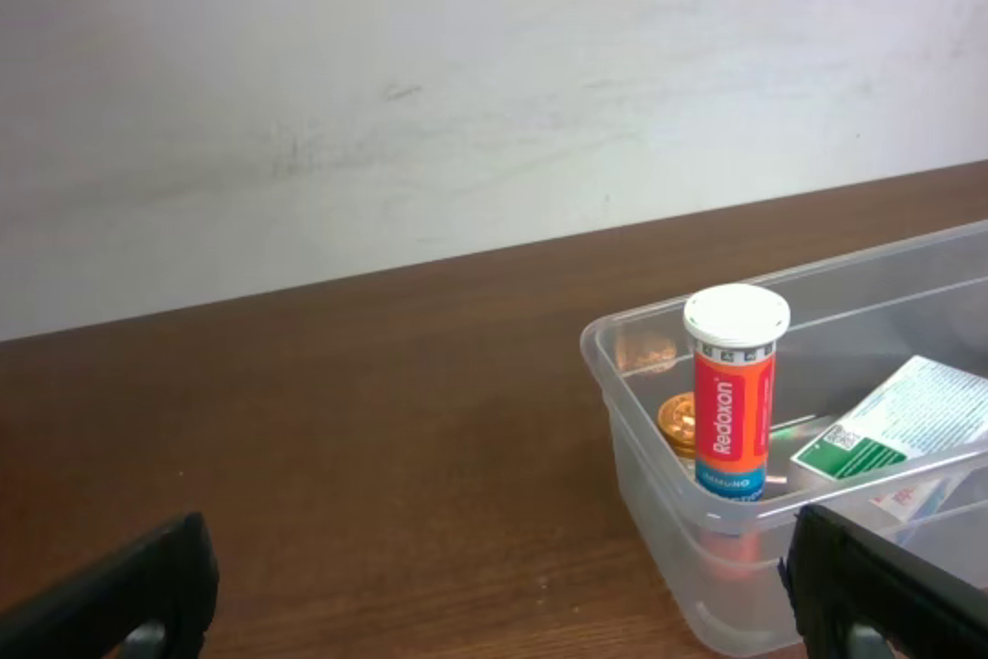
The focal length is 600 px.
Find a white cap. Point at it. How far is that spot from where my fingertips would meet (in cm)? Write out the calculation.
Where the fingertips would meet: at (500, 541), depth ≈ 9.5 cm
White cap: at (734, 313), depth ≈ 20.6 cm
Ahead = object depth − fingertip depth = 20.6 − 9.5 = 11.1 cm
Right of the fingertips ≈ 8.0 cm
Down from the fingertips ≈ -4.0 cm
Distance = √(ahead² + right² + down²) = √(11.1² + 8.0² + (-4.0)²) = 14.3 cm
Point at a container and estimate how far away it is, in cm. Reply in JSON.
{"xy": [926, 295], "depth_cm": 31.4}
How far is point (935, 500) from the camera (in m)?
0.202
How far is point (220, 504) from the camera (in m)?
0.368
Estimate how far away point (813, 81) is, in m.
0.578
